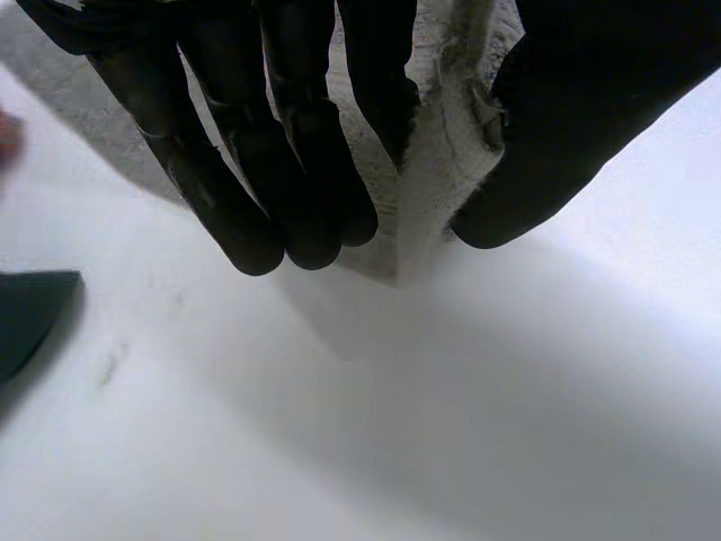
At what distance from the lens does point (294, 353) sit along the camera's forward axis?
0.640 feet

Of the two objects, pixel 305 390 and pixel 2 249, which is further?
pixel 2 249

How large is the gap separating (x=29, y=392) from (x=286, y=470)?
14.1cm

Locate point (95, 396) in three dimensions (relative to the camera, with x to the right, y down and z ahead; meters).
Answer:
(-0.128, 0.059, 0.211)

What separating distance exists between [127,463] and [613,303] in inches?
8.60

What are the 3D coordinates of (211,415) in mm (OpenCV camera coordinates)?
(-67, 63, 196)

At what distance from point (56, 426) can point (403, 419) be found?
0.168 meters

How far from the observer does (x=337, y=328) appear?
19.4 cm

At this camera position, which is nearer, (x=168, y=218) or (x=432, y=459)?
(x=432, y=459)

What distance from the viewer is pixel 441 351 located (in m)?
0.180

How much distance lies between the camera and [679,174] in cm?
18.0

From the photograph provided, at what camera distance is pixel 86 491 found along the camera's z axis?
0.198 meters

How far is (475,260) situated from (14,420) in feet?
0.771

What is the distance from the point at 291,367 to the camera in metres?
0.194

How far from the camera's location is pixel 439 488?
16.5 cm

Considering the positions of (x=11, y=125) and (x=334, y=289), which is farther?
(x=11, y=125)

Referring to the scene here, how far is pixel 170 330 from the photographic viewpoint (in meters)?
0.214

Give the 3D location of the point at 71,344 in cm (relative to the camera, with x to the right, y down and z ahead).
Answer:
(-14.7, 3.5, 22.2)

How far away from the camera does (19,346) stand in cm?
22.5

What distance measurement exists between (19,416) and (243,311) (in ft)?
0.411
